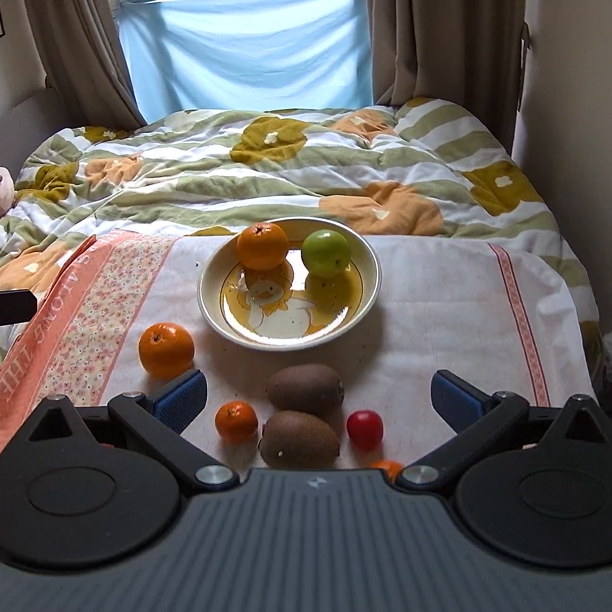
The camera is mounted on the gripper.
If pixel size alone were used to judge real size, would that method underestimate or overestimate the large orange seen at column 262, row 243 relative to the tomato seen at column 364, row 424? underestimate
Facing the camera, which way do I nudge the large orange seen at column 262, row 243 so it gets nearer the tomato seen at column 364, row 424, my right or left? left
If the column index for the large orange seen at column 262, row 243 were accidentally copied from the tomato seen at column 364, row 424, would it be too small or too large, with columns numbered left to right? too large
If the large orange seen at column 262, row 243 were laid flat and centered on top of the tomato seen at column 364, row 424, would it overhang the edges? yes
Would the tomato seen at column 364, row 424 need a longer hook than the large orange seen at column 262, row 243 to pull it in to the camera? no
